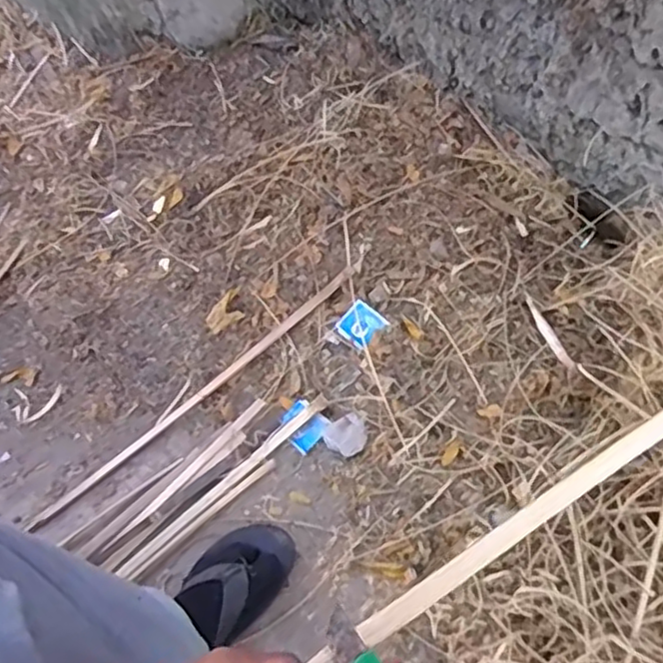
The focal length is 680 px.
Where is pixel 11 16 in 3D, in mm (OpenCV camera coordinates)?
(-706, -695, 1491)

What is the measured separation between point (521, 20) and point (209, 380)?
0.688 metres

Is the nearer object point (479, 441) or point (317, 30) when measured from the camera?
point (479, 441)

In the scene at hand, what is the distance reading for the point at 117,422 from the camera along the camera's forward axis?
38.99 inches

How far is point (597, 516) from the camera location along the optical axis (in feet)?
2.639

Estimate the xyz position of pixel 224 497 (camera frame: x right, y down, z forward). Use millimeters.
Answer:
(-143, 221, 905)

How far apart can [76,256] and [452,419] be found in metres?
0.680

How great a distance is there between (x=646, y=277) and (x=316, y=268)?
0.470m

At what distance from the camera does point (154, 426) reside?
3.206 ft

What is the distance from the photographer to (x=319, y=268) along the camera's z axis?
105.0 centimetres

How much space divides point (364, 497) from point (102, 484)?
0.361 metres

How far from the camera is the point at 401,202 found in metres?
1.080

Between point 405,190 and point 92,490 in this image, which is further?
point 405,190

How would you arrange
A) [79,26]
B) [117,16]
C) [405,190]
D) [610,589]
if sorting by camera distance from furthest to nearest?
[79,26] → [117,16] → [405,190] → [610,589]

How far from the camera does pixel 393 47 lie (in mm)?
1162

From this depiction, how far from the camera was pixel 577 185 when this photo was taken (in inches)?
42.12

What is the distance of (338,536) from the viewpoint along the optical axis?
0.859 metres

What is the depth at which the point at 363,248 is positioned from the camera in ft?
3.450

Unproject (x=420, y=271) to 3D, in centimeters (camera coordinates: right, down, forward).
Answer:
(13.4, -9.1, 101.2)

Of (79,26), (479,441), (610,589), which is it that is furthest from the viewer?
(79,26)

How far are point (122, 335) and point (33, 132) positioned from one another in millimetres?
507

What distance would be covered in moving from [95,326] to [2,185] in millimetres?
385

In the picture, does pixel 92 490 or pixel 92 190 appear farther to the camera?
pixel 92 190
